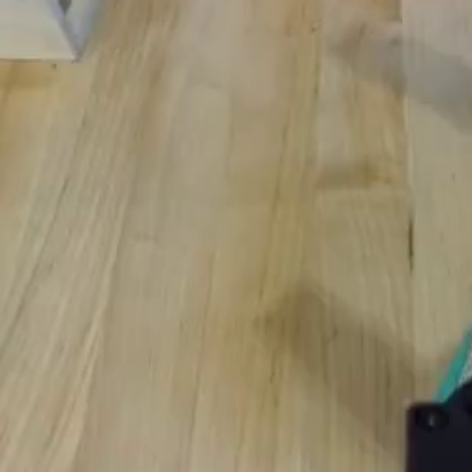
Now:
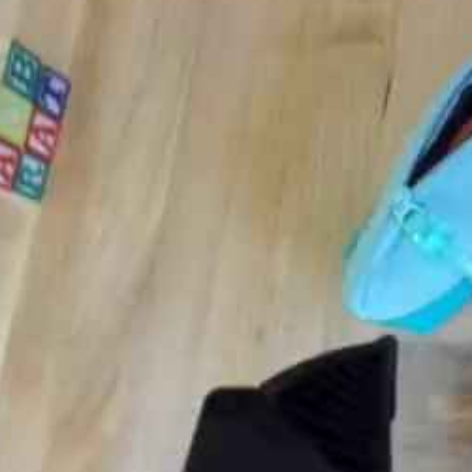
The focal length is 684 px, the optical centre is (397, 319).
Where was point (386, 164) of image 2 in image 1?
[430, 329]
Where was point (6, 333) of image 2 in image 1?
out of view
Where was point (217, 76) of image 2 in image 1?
[159, 241]
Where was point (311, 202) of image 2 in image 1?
[326, 396]
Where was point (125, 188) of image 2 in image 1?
[11, 416]
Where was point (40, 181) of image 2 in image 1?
out of view
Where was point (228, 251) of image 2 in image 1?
out of view
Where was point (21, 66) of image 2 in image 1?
out of view
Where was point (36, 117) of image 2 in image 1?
out of view
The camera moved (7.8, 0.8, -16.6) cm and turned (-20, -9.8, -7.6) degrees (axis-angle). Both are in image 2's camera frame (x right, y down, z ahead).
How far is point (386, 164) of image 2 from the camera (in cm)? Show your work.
Match in image 1: (430, 329)
Lens distortion: small
Corrected for the turn = (430, 329) rotated by (20, 9.8, 7.6) degrees = (571, 92)
Shift in x = 571 − 386 = 185 px
Pixels from centre = 571 − 397 = 174 px
Depth = (focal length × move right − pixels from centre × move ahead) / shift = (684 × 7.8 − 174 × (-16.6)) / 185 = (5335.2 − (-2888.4)) / 185 = 8223.6 / 185 = 44.5 cm
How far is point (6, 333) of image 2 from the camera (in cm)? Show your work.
Match in image 1: out of view, so can't triangulate
Depth by eye ≈ 46.0 cm
